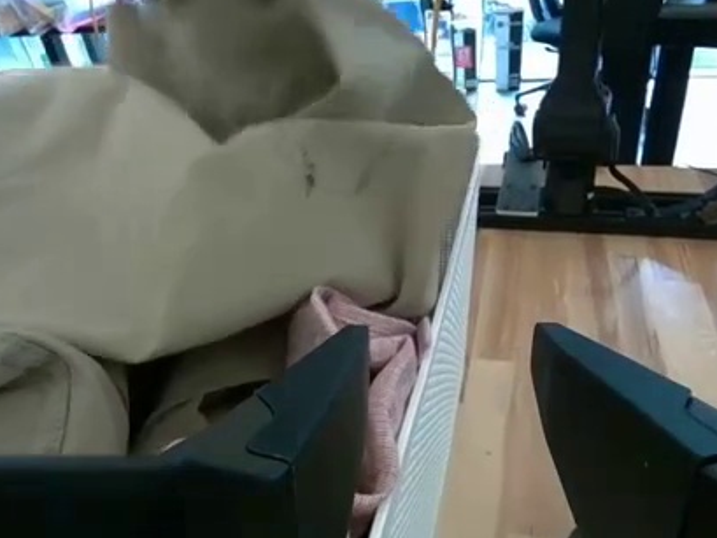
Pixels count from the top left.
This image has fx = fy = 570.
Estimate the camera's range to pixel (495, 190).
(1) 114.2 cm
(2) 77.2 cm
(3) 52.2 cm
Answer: 2
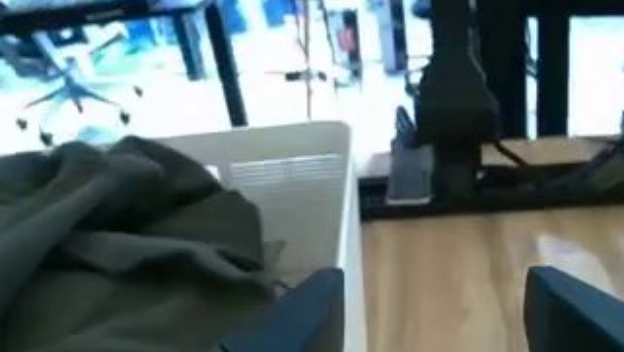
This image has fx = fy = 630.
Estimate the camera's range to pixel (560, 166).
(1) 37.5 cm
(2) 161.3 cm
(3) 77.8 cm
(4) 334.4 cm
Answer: 3
